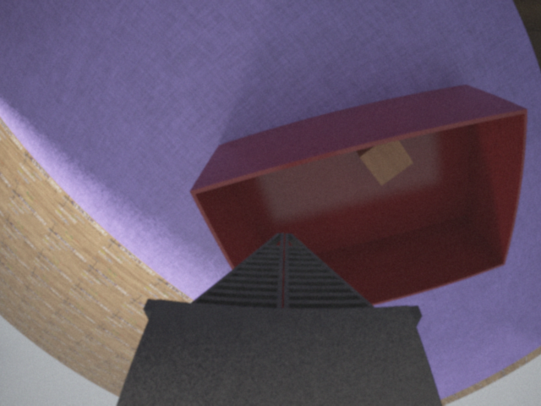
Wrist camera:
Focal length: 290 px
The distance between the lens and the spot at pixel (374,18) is 0.19 metres.
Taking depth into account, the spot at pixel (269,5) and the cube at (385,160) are 0.16 metres apart.
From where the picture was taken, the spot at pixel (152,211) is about 0.31 metres away.
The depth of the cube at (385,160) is 0.22 metres.
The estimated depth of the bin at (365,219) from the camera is 0.29 metres.
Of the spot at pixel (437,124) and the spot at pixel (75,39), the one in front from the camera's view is the spot at pixel (437,124).
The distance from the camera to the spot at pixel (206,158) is 0.27 metres.
